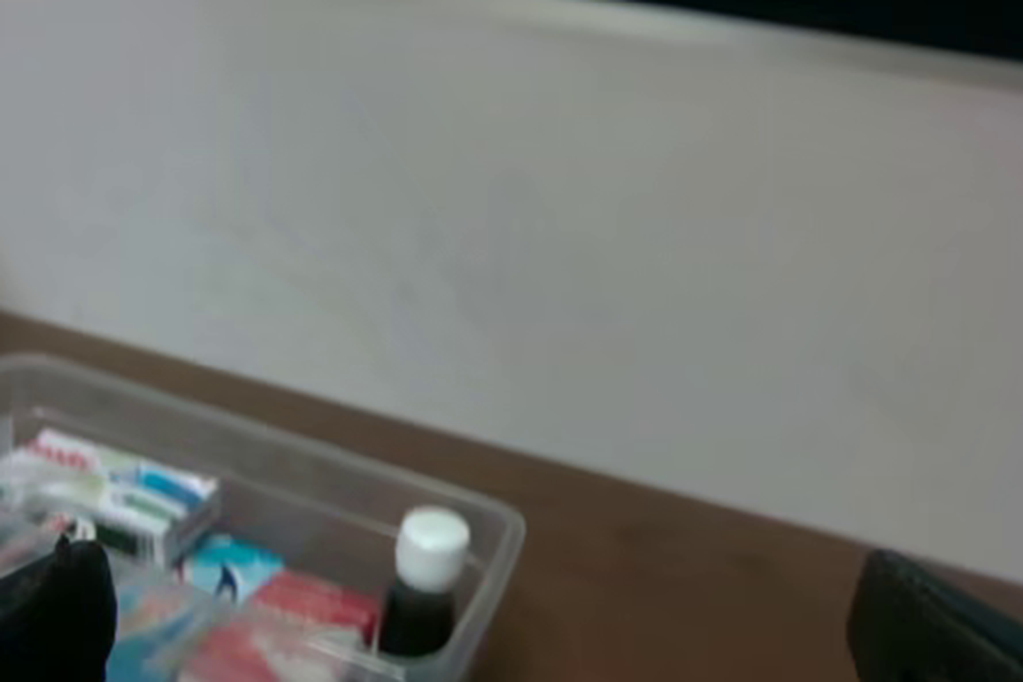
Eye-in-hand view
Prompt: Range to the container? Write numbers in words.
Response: forty centimetres

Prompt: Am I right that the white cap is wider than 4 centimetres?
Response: no

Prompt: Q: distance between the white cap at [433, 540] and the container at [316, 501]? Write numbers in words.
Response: twelve centimetres

